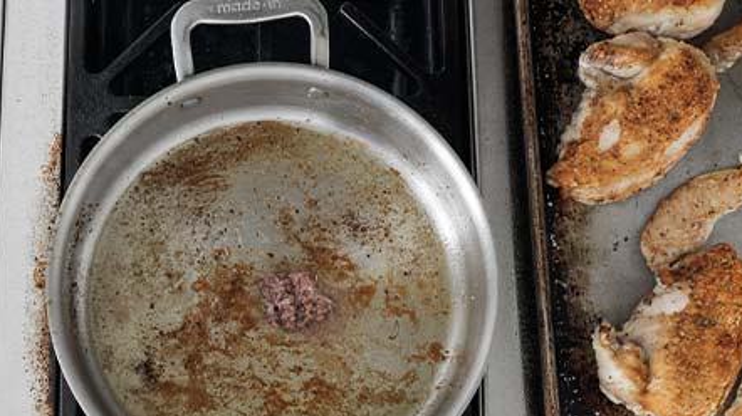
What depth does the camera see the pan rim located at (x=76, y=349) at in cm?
103.4 cm
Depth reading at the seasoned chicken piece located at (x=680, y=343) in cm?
104.7 cm
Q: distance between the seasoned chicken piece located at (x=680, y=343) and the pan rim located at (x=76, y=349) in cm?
41.2 cm
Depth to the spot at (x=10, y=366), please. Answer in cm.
109.7 cm
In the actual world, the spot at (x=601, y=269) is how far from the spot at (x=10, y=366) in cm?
42.8 cm
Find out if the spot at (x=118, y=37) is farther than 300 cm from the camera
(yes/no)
No
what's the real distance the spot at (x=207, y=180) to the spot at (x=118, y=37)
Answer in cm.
13.4 cm
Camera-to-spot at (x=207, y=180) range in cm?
107.8 cm
